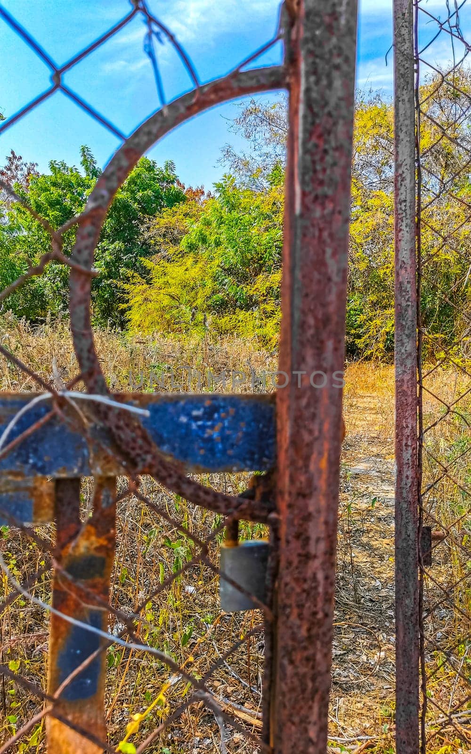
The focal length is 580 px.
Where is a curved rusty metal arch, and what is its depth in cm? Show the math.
Location: (81, 288)
Edges: (141, 473), (164, 107)
Span in the image = √((164 − 141)² + (473 − 107)²) = 367 px
Real span ≈ 29.2 cm
Distance from the camera = focal length × real span ÷ span in the image = 580 × 29.2 ÷ 367 = 46.1 cm
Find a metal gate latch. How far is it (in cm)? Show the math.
Location: (243, 571)
Edges: (238, 522), (242, 609)
Span in the image = √((242 − 238)² + (609 − 522)²) = 87 px
Real span ≈ 7.7 cm
Distance from the camera = focal length × real span ÷ span in the image = 580 × 7.7 ÷ 87 = 51.3 cm
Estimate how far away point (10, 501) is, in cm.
48.2
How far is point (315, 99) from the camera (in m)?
0.456
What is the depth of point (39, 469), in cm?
47.8
